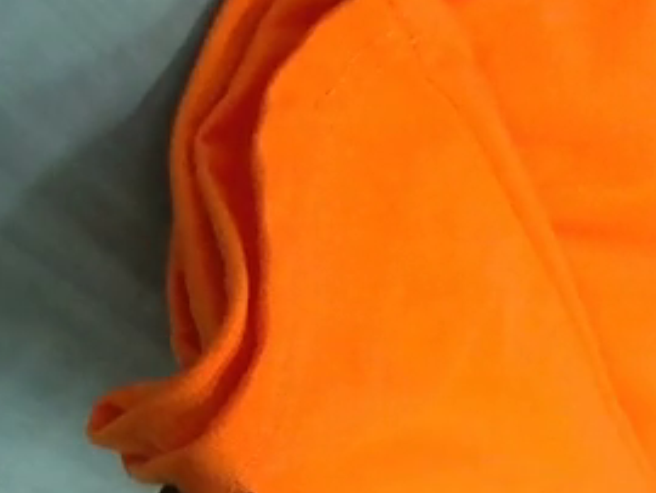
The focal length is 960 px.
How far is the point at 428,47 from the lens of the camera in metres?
0.179

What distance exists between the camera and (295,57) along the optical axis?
6.19 inches

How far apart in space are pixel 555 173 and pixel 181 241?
10.1cm

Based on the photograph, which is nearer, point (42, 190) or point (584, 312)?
point (42, 190)

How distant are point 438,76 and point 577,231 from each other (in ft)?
0.238

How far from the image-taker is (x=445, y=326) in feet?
0.680

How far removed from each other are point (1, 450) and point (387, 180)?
8.6cm

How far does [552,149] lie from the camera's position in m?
0.219

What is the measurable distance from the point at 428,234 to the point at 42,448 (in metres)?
0.087

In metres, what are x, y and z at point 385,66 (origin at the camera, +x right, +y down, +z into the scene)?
(0.010, -0.031, 0.176)

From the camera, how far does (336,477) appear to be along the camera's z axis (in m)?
0.199

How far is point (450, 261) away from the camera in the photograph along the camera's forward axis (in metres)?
0.203

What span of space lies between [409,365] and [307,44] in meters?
0.074

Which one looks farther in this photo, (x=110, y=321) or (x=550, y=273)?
(x=550, y=273)

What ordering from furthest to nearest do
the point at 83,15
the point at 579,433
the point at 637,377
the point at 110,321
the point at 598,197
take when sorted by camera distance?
the point at 637,377 > the point at 579,433 > the point at 598,197 > the point at 110,321 > the point at 83,15

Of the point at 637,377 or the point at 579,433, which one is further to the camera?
the point at 637,377

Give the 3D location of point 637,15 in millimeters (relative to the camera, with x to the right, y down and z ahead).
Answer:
(64, -47, 216)

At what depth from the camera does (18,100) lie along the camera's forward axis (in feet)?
0.446

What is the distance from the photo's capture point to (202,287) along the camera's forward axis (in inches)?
5.96

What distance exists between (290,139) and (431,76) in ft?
0.119

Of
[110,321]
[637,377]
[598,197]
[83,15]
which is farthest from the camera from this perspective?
[637,377]

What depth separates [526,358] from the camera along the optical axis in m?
0.231

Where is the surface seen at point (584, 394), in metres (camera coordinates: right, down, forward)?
(0.067, 0.039, 0.254)
